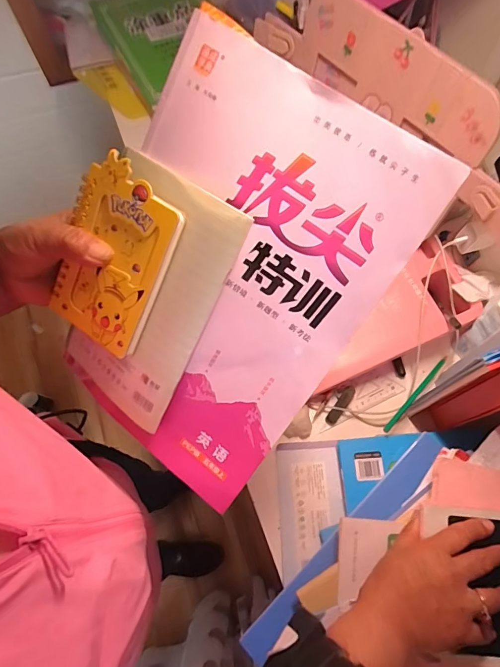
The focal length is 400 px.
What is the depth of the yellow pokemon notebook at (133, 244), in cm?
29.8
